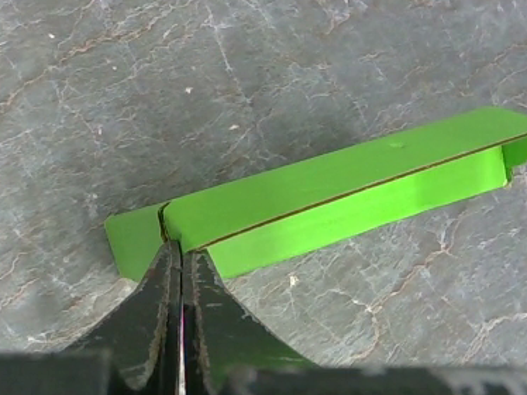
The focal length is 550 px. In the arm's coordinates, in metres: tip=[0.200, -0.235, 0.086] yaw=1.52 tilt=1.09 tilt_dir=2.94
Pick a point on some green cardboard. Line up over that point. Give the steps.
Green cardboard: at (271, 216)
Spot straight below the gripper: (132, 274)
Offset right in the image ≈ 0.019 m
Offset up in the image ≈ 0.010 m
Image right, in the arm's axes = (cos(yaw), sin(yaw)) = (cos(1.52), sin(1.52)) = (0.051, 0.999)
Image up, in the arm's axes = (-sin(yaw), cos(yaw)) = (-0.999, 0.051)
Move = offset right × image right + offset up × image up = 0.019 × (0.051, 0.999) + 0.010 × (-0.999, 0.051) = (-0.009, 0.019) m
New position = tip + move = (0.200, -0.235) + (-0.009, 0.019) = (0.191, -0.216) m
Distance to move = √((-0.009)² + 0.019²) = 0.021 m
Lined up already (within 0.02 m)? 0.021 ≥ 0.02, so no
